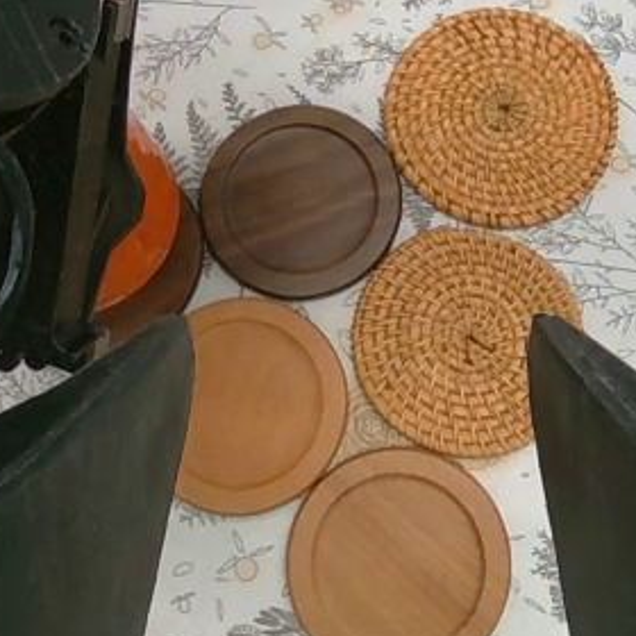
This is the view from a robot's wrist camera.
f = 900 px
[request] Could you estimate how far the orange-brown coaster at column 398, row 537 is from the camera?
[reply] 35.9 centimeters
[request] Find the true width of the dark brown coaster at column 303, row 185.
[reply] 8.9 centimeters
